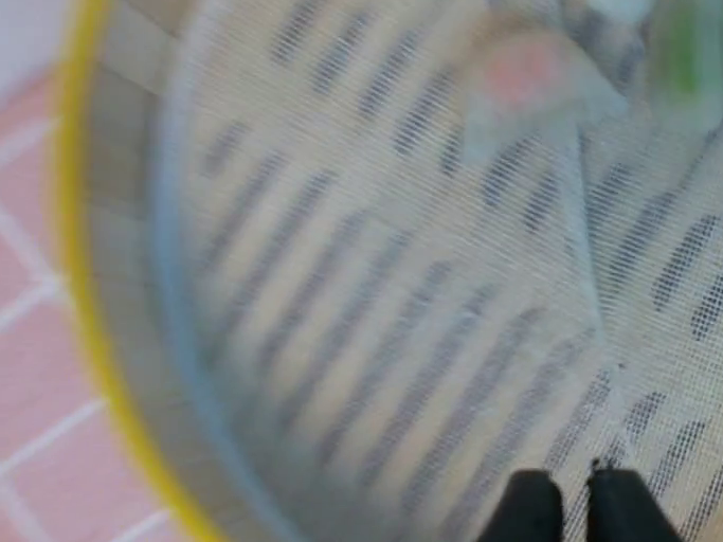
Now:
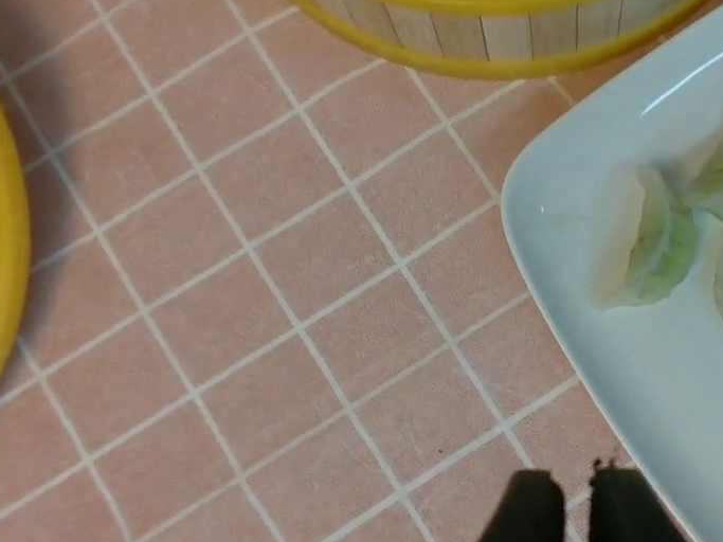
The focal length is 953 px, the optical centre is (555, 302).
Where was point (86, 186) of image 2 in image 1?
out of view
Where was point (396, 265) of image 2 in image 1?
out of view
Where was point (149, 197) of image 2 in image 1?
out of view
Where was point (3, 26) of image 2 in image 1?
out of view
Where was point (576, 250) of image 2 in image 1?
out of view
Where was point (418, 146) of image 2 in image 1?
out of view
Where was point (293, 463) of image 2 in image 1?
out of view
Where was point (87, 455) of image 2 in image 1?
out of view
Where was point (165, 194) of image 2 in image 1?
out of view
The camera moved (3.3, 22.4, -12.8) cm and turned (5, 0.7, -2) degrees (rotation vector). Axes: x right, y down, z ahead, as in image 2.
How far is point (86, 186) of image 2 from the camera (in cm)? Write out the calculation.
Same point in image 1: out of view, so can't triangulate
Estimated depth ≈ 39.1 cm
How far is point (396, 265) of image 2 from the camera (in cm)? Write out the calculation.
Same point in image 1: out of view, so can't triangulate
Estimated depth ≈ 38.3 cm
